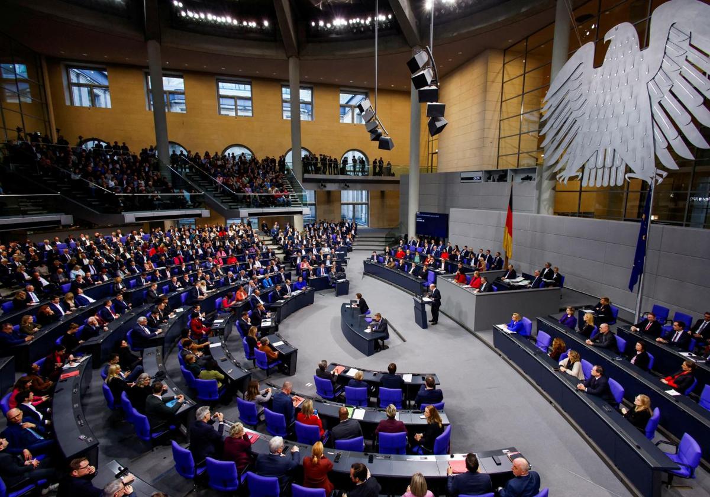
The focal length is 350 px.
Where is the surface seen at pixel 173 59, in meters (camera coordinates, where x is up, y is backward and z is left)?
(12.09, -22.55, 11.64)

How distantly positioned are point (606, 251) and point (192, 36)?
922 inches

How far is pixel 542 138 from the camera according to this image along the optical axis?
58.2 feet

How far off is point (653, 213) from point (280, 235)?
696 inches

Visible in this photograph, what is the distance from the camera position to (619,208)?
50.1ft

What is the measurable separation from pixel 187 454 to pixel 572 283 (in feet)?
42.5

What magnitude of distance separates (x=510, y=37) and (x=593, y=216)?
9776 millimetres

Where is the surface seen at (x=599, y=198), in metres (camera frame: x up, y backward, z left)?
(2.36, -16.66, -11.53)

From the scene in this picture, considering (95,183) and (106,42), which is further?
(106,42)

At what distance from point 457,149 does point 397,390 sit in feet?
61.2

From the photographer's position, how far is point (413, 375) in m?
6.80

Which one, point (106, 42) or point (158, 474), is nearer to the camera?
point (158, 474)

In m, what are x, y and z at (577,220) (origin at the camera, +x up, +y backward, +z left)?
(0.96, -12.34, -7.78)

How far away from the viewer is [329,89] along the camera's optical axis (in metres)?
28.2

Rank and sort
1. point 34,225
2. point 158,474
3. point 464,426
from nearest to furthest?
1. point 158,474
2. point 464,426
3. point 34,225

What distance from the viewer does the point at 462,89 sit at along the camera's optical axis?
21.1 m

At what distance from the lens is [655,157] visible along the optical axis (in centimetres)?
974

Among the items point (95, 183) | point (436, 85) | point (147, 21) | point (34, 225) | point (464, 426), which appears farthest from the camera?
point (147, 21)

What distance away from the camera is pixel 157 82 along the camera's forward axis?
20203mm

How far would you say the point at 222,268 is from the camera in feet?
47.5

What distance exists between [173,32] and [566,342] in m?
24.3

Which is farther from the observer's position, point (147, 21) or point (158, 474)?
point (147, 21)

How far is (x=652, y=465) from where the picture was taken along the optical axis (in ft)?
13.9
